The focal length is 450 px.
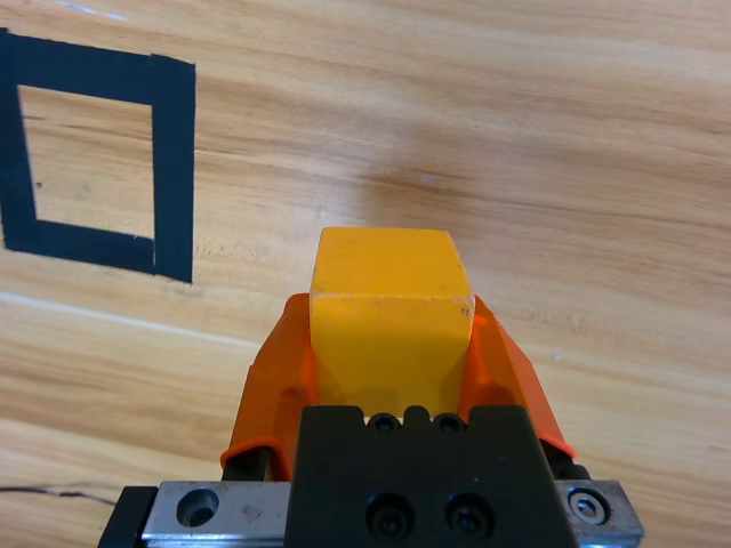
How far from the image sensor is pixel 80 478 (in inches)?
11.52

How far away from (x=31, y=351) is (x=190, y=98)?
17.9cm

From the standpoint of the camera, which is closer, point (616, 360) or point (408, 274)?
point (408, 274)

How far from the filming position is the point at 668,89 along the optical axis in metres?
0.171

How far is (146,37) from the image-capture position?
0.184 metres

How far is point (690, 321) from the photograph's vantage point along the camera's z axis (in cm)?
20.6

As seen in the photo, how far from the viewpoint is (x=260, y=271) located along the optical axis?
0.722ft

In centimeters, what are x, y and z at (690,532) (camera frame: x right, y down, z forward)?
(18.7, 14.3, 25.5)

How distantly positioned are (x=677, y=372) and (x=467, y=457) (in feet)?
0.654

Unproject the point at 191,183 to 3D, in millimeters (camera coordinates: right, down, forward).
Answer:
(-81, -47, 207)

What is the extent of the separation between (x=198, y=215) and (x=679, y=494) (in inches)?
11.67

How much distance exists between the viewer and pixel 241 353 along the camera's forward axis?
24.0 centimetres

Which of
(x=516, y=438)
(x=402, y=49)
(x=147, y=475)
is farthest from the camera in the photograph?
(x=147, y=475)

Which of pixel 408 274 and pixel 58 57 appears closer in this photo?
pixel 408 274

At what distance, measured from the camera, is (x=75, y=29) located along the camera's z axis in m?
0.186

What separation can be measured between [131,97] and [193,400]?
161 millimetres

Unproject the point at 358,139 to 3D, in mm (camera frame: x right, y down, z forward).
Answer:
(-3, -61, 191)

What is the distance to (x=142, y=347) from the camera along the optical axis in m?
0.246

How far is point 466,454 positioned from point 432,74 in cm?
15.4

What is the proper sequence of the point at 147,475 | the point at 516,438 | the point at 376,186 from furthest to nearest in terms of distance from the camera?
the point at 147,475 → the point at 376,186 → the point at 516,438

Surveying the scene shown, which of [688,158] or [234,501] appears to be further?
[688,158]

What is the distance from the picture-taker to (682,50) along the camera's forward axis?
16.6 cm

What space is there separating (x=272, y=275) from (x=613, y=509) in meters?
0.175
